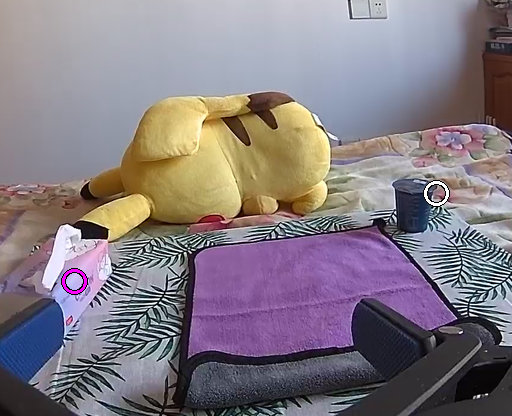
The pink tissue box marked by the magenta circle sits 18.1 inches from the camera.
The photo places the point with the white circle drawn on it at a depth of 32.7 inches.
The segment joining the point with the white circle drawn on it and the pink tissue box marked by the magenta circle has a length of 26.6 inches.
